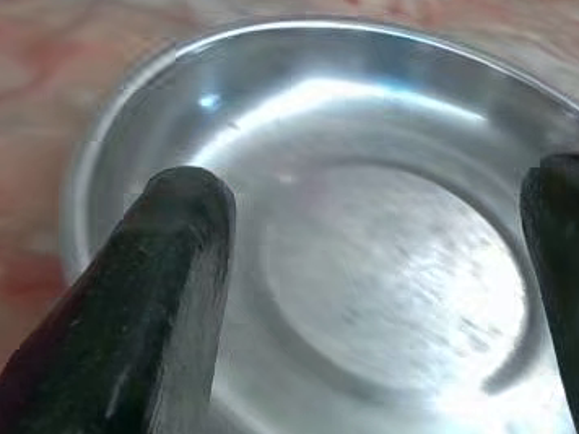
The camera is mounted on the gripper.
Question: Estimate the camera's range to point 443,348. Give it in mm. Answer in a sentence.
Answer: The range from the camera to point 443,348 is 196 mm.

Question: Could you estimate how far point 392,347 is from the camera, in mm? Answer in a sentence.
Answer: The distance from the camera to point 392,347 is 194 mm.

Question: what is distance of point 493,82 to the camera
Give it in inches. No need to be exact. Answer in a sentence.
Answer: In this image, the depth of point 493,82 is roughly 10 in.

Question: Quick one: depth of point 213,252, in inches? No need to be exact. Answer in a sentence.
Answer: The estimated depth of point 213,252 from the camera is 3 in.

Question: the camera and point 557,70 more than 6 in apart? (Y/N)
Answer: Y

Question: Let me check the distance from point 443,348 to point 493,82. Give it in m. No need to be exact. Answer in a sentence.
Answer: The direct distance between point 443,348 and point 493,82 works out to 0.11 m.

